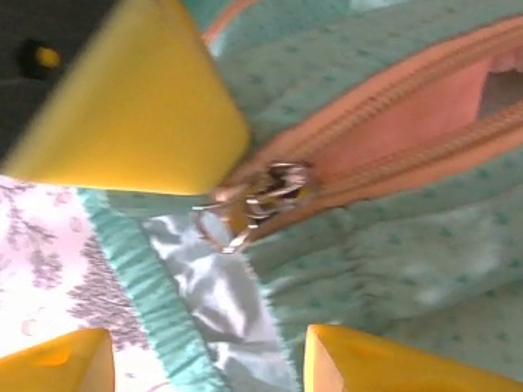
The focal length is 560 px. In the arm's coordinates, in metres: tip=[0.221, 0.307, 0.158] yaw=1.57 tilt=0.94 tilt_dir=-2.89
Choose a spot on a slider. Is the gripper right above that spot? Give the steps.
Slider: pixel (263, 196)
Going straight down, the gripper lands at: (323, 388)
Gap right in the image ≈ 0.010 m, after correcting for the viewing angle (in raw pixels, the point is left of the landing spot)
Gap up in the image ≈ 0.027 m
Image right, in the arm's axes = (cos(yaw), sin(yaw)) = (cos(1.57), sin(1.57)) = (0.001, 1.000)
Image up, in the arm's axes = (-sin(yaw), cos(yaw)) = (-1.000, 0.001)
Move = gap right * image right + gap up * image up = 0.010 * (0.001, 1.000) + 0.027 * (-1.000, 0.001) = (-0.027, 0.010) m
Goal = tip + move = (0.221, 0.307) + (-0.027, 0.010) = (0.194, 0.317) m
Distance to move = sqrt((-0.027)^2 + 0.010^2) = 0.029 m
Lined up (within 0.02 m)? 0.029 >= 0.02, so no
